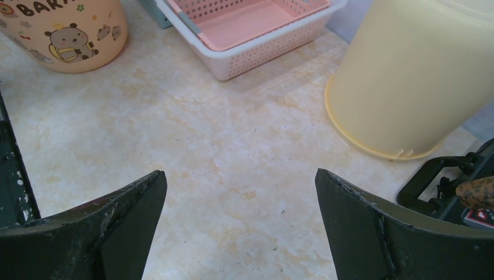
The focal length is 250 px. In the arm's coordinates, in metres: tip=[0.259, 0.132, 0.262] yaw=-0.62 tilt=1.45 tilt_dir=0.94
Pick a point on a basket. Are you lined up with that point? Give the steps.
Basket: at (230, 62)
Spot straight below the gripper: (231, 252)
Gap right in the image: about -0.012 m
Gap up in the image: about 0.312 m
Image right, in the arm's axes = (cos(yaw), sin(yaw)) = (cos(-0.62), sin(-0.62)) = (0.814, -0.581)
Image up, in the arm's axes = (-sin(yaw), cos(yaw)) = (0.581, 0.814)
Move = gap right * image right + gap up * image up = -0.012 * (0.814, -0.581) + 0.312 * (0.581, 0.814) = (0.172, 0.261) m
Target = tip + move = (0.259, 0.132) + (0.172, 0.261) = (0.431, 0.393) m
Distance to move = sqrt(0.172^2 + 0.261^2) = 0.313 m
Lined up (within 0.02 m)? 0.313 >= 0.02, so no
